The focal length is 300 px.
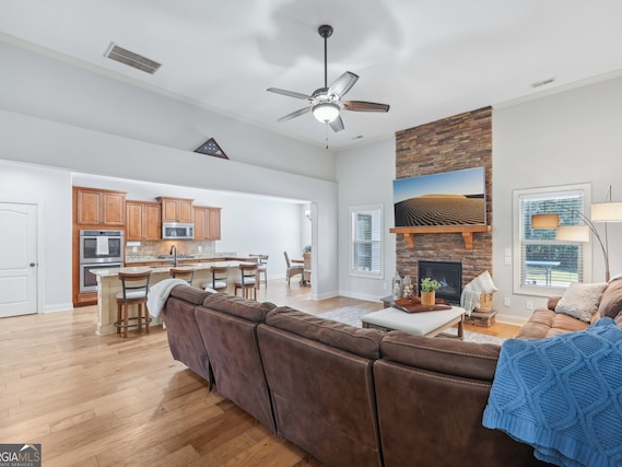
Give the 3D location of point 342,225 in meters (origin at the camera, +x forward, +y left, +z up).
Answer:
(7.13, -0.77, 0.18)

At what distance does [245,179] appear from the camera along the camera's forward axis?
5.41 meters

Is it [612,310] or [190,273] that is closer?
[612,310]

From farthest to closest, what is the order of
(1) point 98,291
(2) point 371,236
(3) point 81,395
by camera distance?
(2) point 371,236, (1) point 98,291, (3) point 81,395

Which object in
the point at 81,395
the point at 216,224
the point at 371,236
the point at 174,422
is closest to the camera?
the point at 174,422

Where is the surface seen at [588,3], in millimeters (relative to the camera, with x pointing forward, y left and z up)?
(2620, -2509, 2071)

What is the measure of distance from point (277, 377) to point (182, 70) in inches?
152

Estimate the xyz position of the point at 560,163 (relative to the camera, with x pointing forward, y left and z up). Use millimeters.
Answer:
(4197, -3595, 1007)

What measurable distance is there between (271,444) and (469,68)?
14.6 feet

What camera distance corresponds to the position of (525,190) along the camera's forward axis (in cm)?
449

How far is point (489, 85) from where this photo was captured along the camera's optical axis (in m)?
4.12

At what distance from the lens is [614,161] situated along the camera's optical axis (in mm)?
3782

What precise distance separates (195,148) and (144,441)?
13.0 feet

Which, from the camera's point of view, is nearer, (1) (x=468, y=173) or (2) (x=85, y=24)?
(2) (x=85, y=24)

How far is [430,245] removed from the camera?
5590mm

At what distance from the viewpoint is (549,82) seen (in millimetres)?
3997

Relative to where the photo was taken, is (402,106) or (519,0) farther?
(402,106)

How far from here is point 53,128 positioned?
361 centimetres

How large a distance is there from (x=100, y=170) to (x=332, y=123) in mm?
2993

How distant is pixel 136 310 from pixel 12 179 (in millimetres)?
3238

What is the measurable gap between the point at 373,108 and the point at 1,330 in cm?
603

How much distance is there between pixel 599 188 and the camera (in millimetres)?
3878

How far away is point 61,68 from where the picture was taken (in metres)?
3.74
